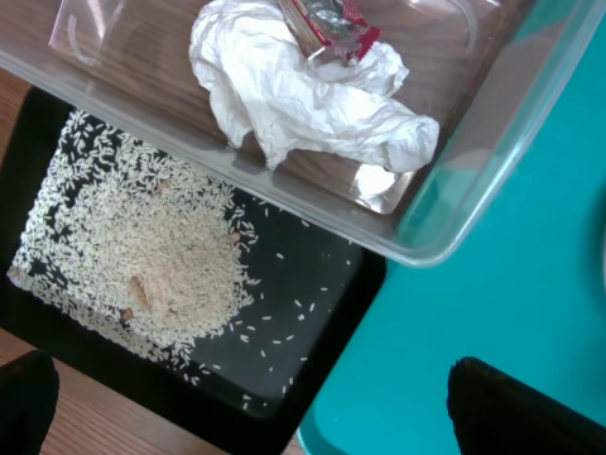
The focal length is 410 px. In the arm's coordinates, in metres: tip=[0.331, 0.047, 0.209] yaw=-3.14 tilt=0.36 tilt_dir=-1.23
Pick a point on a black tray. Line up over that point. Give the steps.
Black tray: at (251, 431)
Where the gripper would land: (289, 240)
Offset right in the image ≈ -0.025 m
Offset up in the image ≈ -0.151 m
Image right, in the arm's axes = (cos(yaw), sin(yaw)) = (cos(-3.14), sin(-3.14)) = (-1.000, -0.002)
Image up, in the arm's axes = (-sin(yaw), cos(yaw)) = (0.002, -1.000)
Move = offset right * image right + offset up * image up = -0.025 * (-1.000, -0.002) + (-0.151) * (0.002, -1.000) = (0.025, 0.151) m
New position = tip + move = (0.331, 0.047) + (0.025, 0.151) = (0.356, 0.198) m
Distance to move = sqrt(0.025^2 + 0.151^2) = 0.153 m
Lined up before the move (within 0.02 m)? 0.153 >= 0.02, so no
